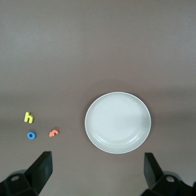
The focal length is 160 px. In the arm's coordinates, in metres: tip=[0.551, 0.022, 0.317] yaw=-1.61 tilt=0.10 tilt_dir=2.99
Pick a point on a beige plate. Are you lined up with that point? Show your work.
Beige plate: pixel (118, 122)
Spot straight below the gripper: (106, 97)
Error right in the picture: about 0.036 m
Error up in the picture: about -0.086 m
Picture right, in the arm's axes = (cos(yaw), sin(yaw)) = (cos(-1.61), sin(-1.61)) = (-0.039, -0.999)
Picture up, in the arm's axes = (-sin(yaw), cos(yaw)) = (0.999, -0.039)
Move = error right * picture right + error up * picture up = 0.036 * (-0.039, -0.999) + (-0.086) * (0.999, -0.039) = (-0.087, -0.033) m
Goal = tip + move = (0.551, 0.022) + (-0.087, -0.033) = (0.464, -0.011) m
Distance to move = sqrt((-0.087)^2 + (-0.033)^2) = 0.093 m
Lined up (within 0.02 m)? 0.093 >= 0.02, so no
